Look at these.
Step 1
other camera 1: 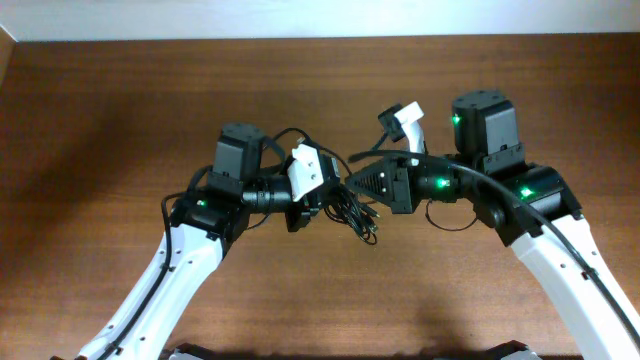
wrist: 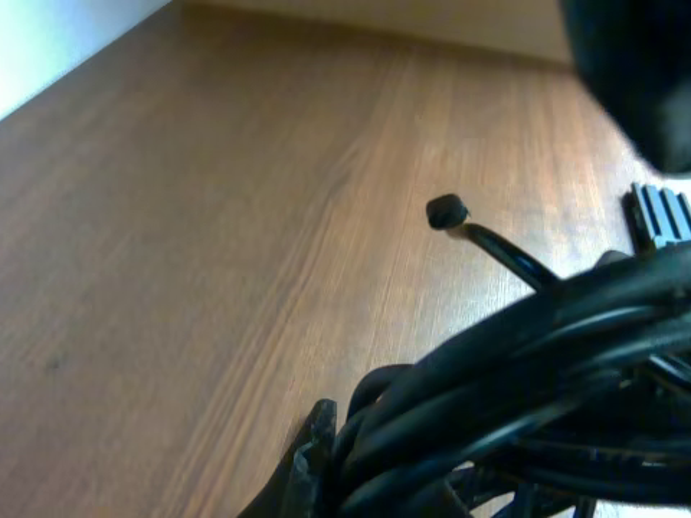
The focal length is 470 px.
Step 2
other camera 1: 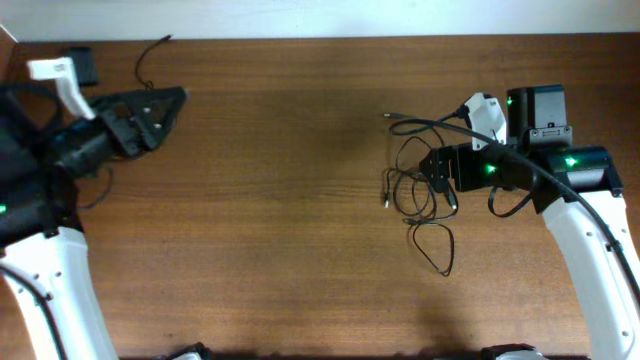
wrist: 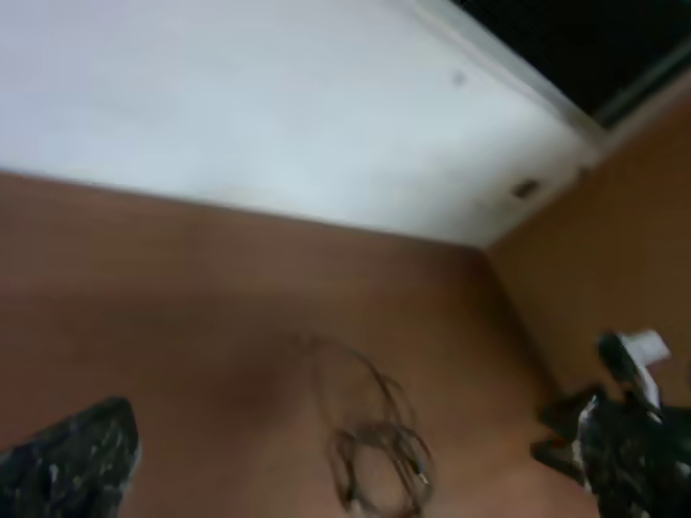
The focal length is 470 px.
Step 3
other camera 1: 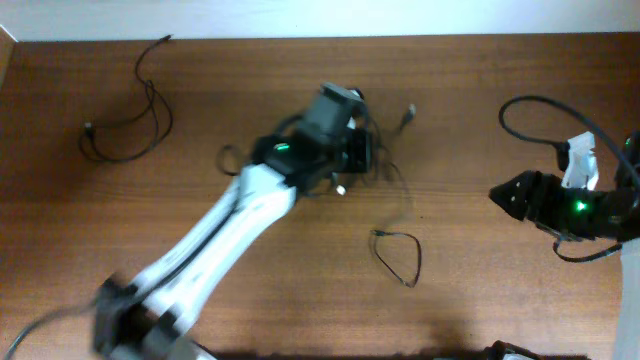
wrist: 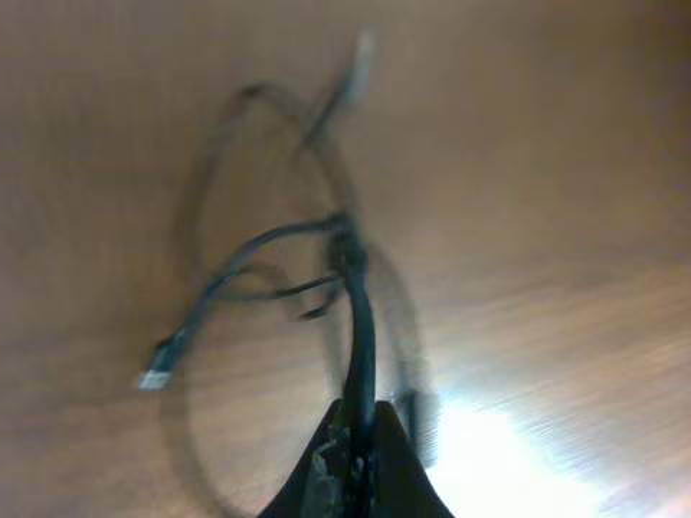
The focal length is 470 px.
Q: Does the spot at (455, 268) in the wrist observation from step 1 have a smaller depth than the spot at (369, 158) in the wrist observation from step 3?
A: nope
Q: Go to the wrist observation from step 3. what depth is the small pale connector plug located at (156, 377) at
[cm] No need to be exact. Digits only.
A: 26
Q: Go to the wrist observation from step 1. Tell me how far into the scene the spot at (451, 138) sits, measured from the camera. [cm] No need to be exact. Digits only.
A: 60
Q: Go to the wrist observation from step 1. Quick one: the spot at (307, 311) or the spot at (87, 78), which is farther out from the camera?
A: spot at (87, 78)
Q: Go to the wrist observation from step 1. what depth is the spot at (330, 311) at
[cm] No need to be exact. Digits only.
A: 40
